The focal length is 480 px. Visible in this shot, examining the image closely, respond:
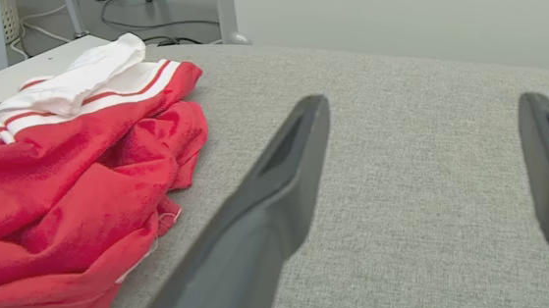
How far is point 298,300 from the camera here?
25.5 centimetres

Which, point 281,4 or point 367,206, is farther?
point 281,4

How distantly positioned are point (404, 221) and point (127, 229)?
14.3 centimetres

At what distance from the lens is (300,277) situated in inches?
10.38

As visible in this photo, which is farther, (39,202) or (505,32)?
(505,32)

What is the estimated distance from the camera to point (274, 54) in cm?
48.2

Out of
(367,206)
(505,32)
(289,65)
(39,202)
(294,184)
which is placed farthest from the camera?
(505,32)

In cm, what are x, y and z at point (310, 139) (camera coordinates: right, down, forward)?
(0.7, -0.3, 9.4)

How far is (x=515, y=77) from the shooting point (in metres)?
0.406

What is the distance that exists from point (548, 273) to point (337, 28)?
1.778ft

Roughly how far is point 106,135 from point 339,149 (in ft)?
0.461

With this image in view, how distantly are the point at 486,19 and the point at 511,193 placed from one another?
417 millimetres

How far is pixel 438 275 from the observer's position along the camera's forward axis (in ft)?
0.816

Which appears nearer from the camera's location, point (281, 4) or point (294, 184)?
point (294, 184)

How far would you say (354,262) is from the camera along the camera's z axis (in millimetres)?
265

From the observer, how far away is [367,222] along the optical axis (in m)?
0.283

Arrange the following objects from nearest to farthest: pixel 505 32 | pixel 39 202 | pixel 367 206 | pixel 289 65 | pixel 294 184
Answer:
pixel 294 184, pixel 39 202, pixel 367 206, pixel 289 65, pixel 505 32

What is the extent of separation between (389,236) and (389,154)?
71mm

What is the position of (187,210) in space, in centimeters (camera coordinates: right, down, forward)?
(-4.9, 3.2, 31.2)

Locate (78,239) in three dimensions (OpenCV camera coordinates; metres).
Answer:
(-0.082, 0.036, 0.242)

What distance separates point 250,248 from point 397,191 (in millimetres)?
234

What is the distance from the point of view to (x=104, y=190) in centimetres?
26.7

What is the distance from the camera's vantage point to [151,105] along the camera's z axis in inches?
13.42
